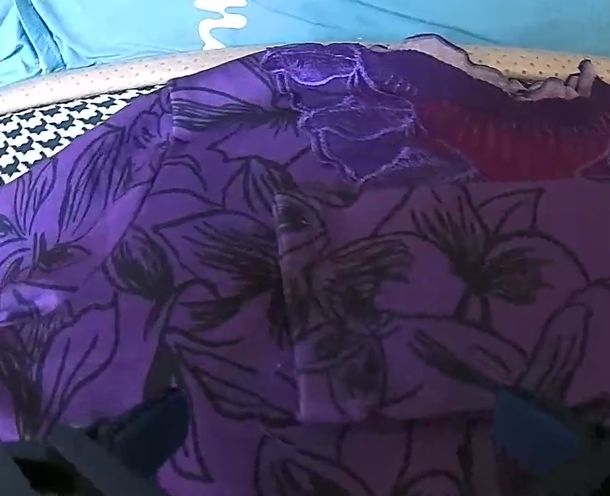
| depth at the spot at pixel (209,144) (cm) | 24.5 |
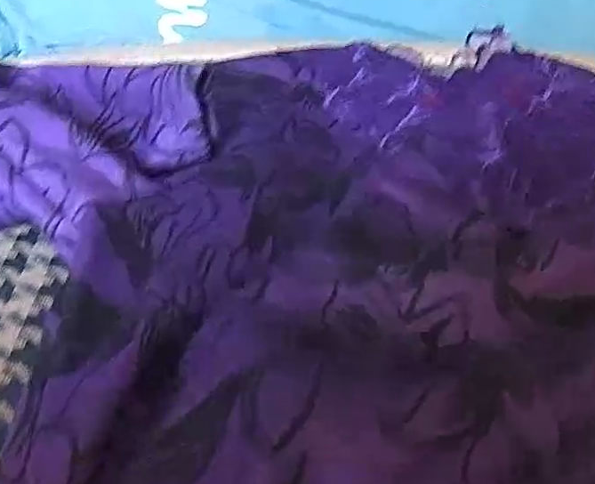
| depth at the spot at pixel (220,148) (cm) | 34.6 |
